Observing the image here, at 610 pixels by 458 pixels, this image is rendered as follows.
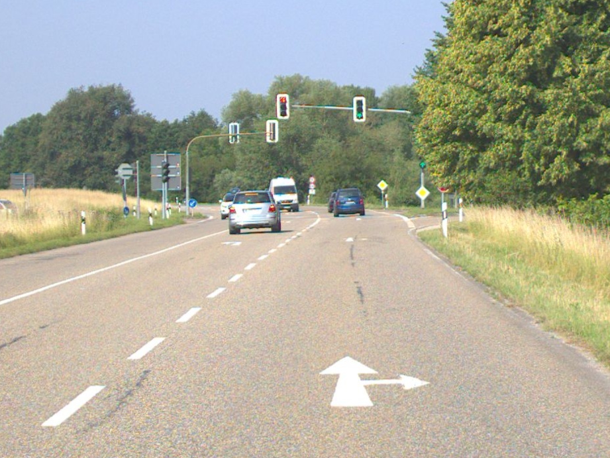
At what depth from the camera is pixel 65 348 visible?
71.6 ft

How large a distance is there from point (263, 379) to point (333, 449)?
4834mm

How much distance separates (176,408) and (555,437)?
303 centimetres

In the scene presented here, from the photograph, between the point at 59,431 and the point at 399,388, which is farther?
the point at 399,388

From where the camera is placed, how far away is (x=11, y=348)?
21922mm

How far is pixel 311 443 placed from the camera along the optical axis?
43.8 ft

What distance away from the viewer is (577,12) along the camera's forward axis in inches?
2979

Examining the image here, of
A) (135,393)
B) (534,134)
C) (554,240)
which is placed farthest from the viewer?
(534,134)

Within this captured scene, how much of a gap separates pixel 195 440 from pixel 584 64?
62896 millimetres

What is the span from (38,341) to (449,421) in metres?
9.09

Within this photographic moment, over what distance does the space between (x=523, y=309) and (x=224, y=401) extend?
37.7ft

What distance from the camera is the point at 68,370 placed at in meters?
19.1

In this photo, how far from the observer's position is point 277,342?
22.3m

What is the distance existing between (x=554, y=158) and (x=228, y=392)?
5895 centimetres

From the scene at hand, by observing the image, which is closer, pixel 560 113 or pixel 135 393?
pixel 135 393

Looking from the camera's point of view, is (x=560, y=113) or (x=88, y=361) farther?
(x=560, y=113)

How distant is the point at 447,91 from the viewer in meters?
77.3

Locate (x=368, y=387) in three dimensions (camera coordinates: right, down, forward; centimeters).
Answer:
(48, 119, 1709)

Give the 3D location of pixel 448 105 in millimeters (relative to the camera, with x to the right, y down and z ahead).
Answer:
(5002, -4249, 78879)

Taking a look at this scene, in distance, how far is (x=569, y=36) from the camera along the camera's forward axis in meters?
74.7

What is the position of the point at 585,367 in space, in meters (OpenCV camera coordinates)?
(2.32, 1.14, 18.75)

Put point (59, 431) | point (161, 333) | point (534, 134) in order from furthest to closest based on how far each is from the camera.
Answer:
point (534, 134) > point (161, 333) > point (59, 431)

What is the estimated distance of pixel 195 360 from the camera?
65.4 ft
